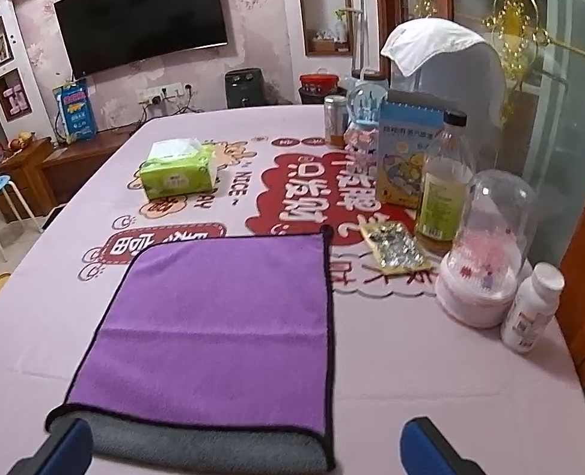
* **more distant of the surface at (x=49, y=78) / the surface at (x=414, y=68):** the surface at (x=49, y=78)
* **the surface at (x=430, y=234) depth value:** 50cm
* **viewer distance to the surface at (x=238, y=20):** 201cm
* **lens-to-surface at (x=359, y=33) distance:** 192cm
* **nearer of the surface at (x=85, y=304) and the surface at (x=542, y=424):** the surface at (x=542, y=424)
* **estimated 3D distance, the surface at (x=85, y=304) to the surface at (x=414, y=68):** 68cm
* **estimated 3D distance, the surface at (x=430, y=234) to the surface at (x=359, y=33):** 188cm
